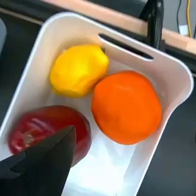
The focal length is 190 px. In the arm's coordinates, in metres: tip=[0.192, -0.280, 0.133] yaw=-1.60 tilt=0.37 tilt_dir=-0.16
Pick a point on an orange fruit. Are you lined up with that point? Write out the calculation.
Orange fruit: at (127, 107)
Spot straight below the gripper: (129, 124)
Offset right in the image ~ -0.003 m
Offset up in the image ~ 0.016 m
Image right, in the arm's axes = (cos(yaw), sin(yaw)) = (cos(-1.60), sin(-1.60)) = (-0.029, -1.000)
Image up, in the arm's axes = (-sin(yaw), cos(yaw)) = (1.000, -0.029)
Move = offset right * image right + offset up * image up = -0.003 * (-0.029, -1.000) + 0.016 * (1.000, -0.029) = (0.016, 0.003) m
Target = tip + move = (0.192, -0.280) + (0.016, 0.003) = (0.208, -0.277) m
Distance to move = sqrt(0.016**2 + 0.003**2) = 0.016 m
Lined up (within 0.02 m)? 0.016 < 0.02, so yes
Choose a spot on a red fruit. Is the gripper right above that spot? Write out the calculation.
Red fruit: at (54, 119)
Spot straight below the gripper: (129, 124)
Offset right in the image ~ -0.066 m
Offset up in the image ~ 0.006 m
Image right, in the arm's axes = (cos(yaw), sin(yaw)) = (cos(-1.60), sin(-1.60)) = (-0.029, -1.000)
Image up, in the arm's axes = (-sin(yaw), cos(yaw)) = (1.000, -0.029)
Move = offset right * image right + offset up * image up = -0.066 * (-0.029, -1.000) + 0.006 * (1.000, -0.029) = (0.008, 0.066) m
Target = tip + move = (0.192, -0.280) + (0.008, 0.066) = (0.200, -0.214) m
Distance to move = sqrt(0.008**2 + 0.066**2) = 0.066 m
Lined up (within 0.02 m)? 0.066 >= 0.02, so no
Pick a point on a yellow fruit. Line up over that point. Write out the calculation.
Yellow fruit: at (78, 70)
Spot straight below the gripper: (129, 124)
Offset right in the image ~ -0.050 m
Offset up in the image ~ 0.053 m
Image right, in the arm's axes = (cos(yaw), sin(yaw)) = (cos(-1.60), sin(-1.60)) = (-0.029, -1.000)
Image up, in the arm's axes = (-sin(yaw), cos(yaw)) = (1.000, -0.029)
Move = offset right * image right + offset up * image up = -0.050 * (-0.029, -1.000) + 0.053 * (1.000, -0.029) = (0.054, 0.048) m
Target = tip + move = (0.192, -0.280) + (0.054, 0.048) = (0.246, -0.232) m
Distance to move = sqrt(0.054**2 + 0.048**2) = 0.072 m
Lined up already (within 0.02 m)? 0.072 >= 0.02, so no
